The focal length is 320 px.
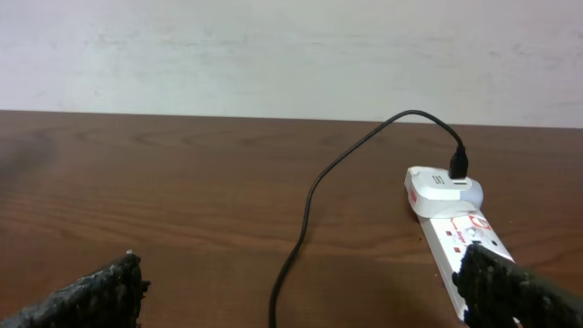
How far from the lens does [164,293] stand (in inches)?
11.04

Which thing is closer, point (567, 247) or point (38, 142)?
point (567, 247)

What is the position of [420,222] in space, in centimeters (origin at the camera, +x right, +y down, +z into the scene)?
(14.1, 6.4, 34.2)

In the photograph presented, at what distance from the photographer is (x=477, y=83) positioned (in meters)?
0.531

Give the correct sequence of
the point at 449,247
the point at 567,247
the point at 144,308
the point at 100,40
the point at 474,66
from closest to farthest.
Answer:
1. the point at 144,308
2. the point at 449,247
3. the point at 567,247
4. the point at 474,66
5. the point at 100,40

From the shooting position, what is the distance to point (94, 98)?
62.9 centimetres

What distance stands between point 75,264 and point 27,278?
39 millimetres

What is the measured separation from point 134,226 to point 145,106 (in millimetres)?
345

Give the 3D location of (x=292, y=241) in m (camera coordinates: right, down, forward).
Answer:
(0.001, 0.082, 0.332)

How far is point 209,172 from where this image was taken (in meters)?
0.451

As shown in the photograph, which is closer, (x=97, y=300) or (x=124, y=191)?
(x=97, y=300)

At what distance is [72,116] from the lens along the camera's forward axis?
0.635 m

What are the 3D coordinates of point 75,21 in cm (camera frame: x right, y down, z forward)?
(-38.4, -25.2, 55.9)

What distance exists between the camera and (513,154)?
48.2 centimetres

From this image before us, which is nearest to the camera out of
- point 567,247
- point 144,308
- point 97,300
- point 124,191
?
point 97,300

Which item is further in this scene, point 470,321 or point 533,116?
point 533,116

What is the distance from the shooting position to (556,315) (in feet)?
0.201

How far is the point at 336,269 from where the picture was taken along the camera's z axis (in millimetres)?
301

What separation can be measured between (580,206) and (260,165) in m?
0.408

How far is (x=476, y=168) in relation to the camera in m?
0.449

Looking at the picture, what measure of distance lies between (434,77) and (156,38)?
1.601 ft

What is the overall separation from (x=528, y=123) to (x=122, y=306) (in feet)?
2.206

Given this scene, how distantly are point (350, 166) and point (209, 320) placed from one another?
0.919ft
